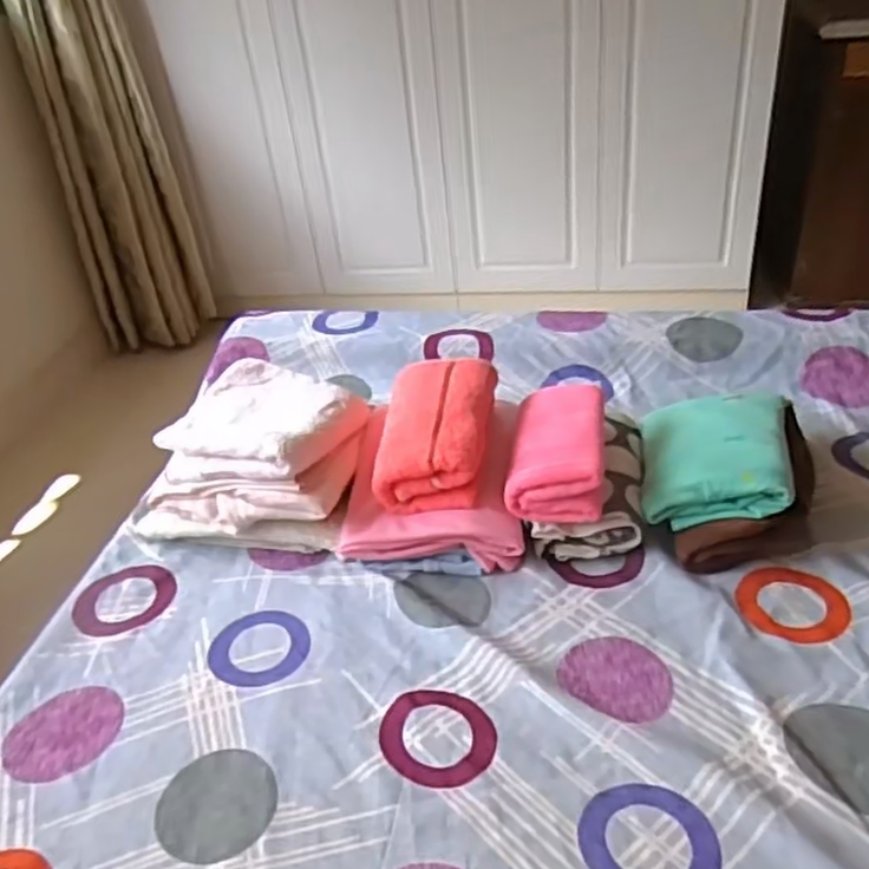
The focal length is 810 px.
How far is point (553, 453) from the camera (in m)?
0.792
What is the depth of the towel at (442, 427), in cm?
86.1
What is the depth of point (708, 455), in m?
0.822
